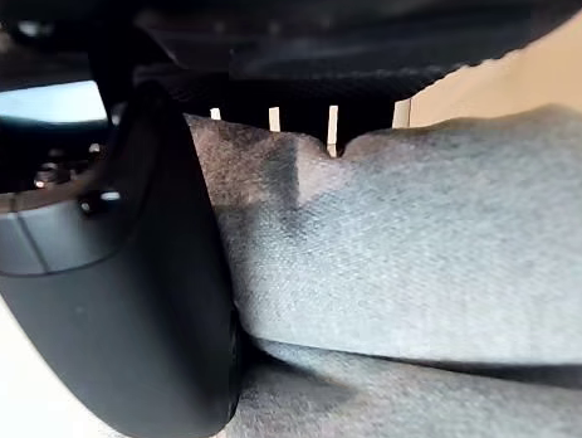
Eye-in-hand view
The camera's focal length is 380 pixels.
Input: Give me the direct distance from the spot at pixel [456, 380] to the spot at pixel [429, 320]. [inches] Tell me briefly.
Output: Approximately 0.5 inches.
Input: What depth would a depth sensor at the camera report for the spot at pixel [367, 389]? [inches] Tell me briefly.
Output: Maybe 3.1 inches.
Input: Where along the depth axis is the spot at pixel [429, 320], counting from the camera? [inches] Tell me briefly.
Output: About 2.9 inches from the camera.
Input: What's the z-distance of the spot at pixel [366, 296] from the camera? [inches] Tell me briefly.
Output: Close to 2.9 inches.
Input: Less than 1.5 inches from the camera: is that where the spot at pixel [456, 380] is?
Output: No.
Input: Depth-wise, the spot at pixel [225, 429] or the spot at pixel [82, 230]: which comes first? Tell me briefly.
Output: That would be the spot at pixel [82, 230].
